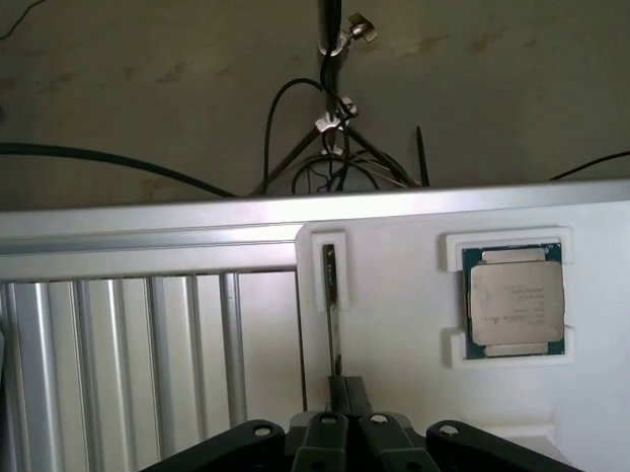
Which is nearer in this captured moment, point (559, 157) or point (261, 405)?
point (261, 405)

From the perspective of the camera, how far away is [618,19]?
3.332 ft

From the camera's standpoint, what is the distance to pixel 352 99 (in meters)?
1.038

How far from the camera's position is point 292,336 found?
0.679 feet

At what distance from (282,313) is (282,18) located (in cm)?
104.8

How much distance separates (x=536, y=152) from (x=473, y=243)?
0.990m

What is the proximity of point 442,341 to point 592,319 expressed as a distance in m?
0.074

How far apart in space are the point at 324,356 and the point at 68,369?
0.456 feet

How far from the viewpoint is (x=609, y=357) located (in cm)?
19.2

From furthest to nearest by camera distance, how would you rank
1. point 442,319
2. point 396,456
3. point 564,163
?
point 564,163, point 442,319, point 396,456

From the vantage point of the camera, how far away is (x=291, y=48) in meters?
1.050

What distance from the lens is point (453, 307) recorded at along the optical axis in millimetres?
195

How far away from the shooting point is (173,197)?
1057mm

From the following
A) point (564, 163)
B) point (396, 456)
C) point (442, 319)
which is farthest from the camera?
point (564, 163)

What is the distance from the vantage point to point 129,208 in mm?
208

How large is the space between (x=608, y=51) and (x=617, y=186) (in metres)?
1.112

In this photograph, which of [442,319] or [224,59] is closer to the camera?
[442,319]

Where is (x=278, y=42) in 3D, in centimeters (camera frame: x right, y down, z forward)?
(-9.8, -51.2, 105.2)

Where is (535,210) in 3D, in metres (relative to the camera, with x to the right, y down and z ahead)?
(0.108, -0.013, 0.194)

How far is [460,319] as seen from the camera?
19.4 cm

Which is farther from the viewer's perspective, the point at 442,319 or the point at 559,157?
the point at 559,157

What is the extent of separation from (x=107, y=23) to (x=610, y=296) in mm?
1272

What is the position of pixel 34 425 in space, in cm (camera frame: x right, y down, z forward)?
(-15.3, 10.4, 21.5)
